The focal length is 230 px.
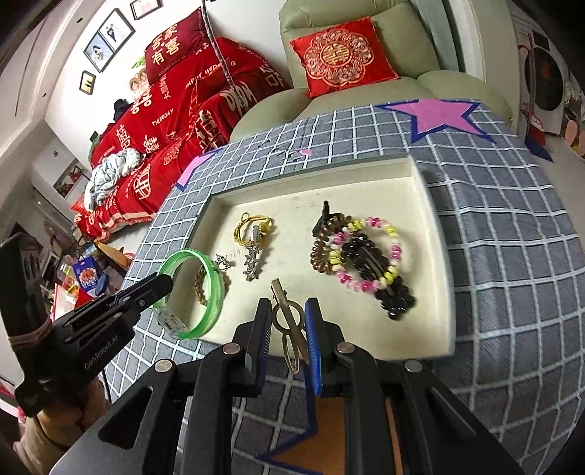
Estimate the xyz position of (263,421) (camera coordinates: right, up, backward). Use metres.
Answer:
(-0.020, -0.151, -0.155)

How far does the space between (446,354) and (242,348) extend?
0.408ft

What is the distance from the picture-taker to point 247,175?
1.246ft

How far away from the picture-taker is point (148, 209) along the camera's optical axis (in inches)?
55.18

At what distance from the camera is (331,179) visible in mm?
264

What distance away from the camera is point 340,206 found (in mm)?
250

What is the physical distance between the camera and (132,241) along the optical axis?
1.71 metres

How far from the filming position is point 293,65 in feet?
2.87

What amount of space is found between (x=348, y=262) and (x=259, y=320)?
0.437 feet

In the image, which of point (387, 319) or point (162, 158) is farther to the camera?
point (162, 158)

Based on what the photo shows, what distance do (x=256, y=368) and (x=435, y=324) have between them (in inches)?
5.93

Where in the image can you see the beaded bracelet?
(369, 251)

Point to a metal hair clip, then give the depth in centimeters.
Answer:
(290, 329), 12.2 centimeters

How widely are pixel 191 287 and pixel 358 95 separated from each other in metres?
0.81

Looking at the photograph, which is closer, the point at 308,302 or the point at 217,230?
the point at 308,302

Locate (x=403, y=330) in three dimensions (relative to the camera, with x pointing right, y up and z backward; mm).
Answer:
(93, -65, -154)

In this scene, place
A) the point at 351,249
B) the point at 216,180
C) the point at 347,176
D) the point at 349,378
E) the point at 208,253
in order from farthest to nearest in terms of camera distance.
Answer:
1. the point at 216,180
2. the point at 208,253
3. the point at 347,176
4. the point at 351,249
5. the point at 349,378

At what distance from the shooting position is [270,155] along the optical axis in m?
0.38

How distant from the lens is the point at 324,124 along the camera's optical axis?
38.5cm
